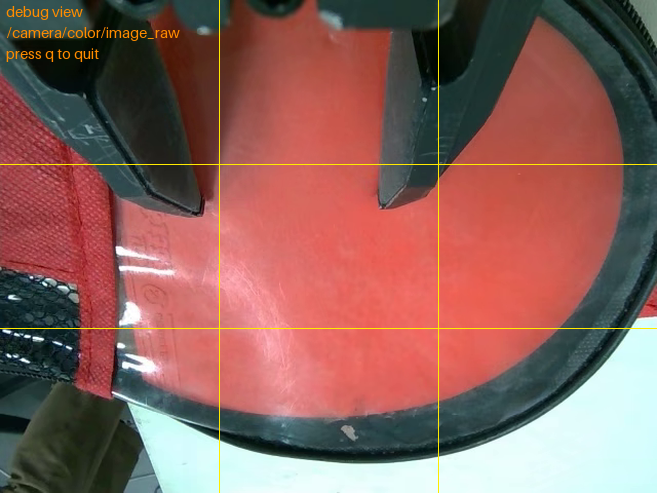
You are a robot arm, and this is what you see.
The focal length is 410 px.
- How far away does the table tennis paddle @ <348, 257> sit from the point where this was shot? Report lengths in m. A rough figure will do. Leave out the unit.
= 0.12
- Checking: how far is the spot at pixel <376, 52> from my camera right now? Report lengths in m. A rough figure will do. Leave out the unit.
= 0.09
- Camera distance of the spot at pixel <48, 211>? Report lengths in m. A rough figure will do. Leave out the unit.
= 0.11
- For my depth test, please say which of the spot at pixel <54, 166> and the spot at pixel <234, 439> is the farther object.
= spot at pixel <234, 439>
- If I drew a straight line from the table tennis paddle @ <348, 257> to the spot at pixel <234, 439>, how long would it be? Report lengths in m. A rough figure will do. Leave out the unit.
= 0.09
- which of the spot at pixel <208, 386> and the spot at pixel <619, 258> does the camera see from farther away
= spot at pixel <208, 386>
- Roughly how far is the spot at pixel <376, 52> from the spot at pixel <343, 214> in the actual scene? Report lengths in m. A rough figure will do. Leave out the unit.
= 0.04
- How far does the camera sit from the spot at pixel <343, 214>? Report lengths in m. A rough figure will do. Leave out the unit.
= 0.12
